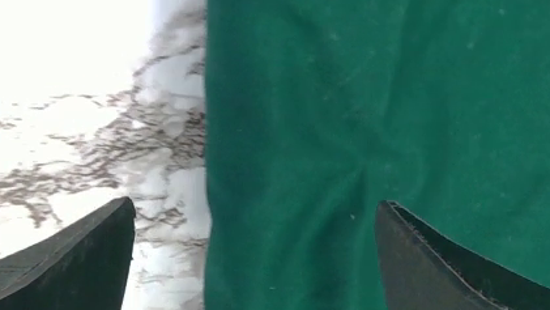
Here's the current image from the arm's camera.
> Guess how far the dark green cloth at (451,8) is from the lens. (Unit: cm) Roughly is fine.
24 cm
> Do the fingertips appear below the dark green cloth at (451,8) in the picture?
yes
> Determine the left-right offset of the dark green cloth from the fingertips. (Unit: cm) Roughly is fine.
9 cm to the right
